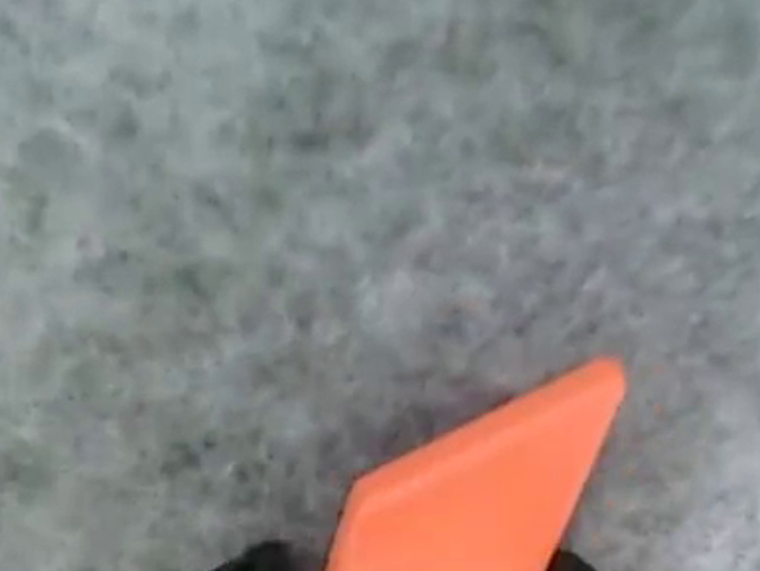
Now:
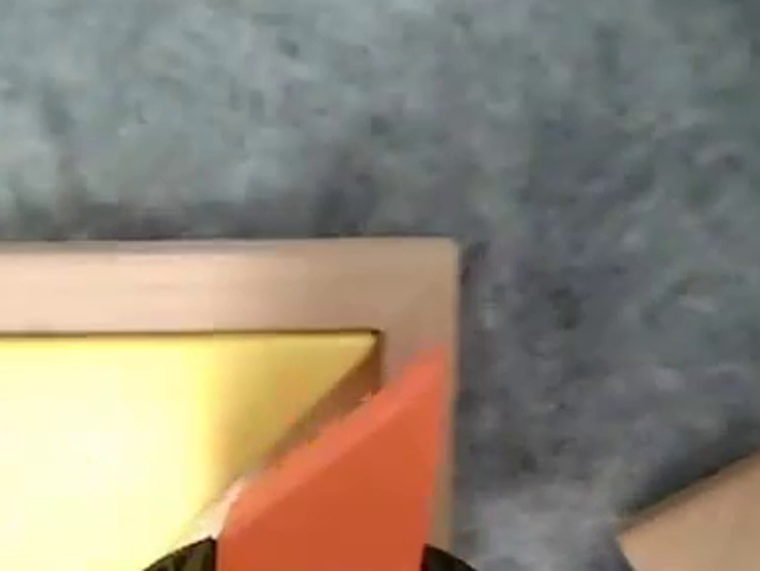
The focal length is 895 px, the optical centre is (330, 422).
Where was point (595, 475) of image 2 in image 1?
out of view
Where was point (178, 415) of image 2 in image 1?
out of view
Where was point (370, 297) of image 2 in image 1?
out of view
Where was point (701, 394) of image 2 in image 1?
out of view
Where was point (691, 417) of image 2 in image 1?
out of view
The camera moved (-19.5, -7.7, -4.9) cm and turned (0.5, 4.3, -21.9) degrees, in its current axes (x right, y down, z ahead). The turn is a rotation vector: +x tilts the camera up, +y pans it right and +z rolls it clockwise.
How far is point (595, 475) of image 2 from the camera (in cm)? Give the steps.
In image 1: out of view, so can't triangulate
Estimated depth ≈ 14.2 cm
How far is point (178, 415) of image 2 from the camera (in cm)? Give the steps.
In image 1: out of view, so can't triangulate
Estimated depth ≈ 13.3 cm
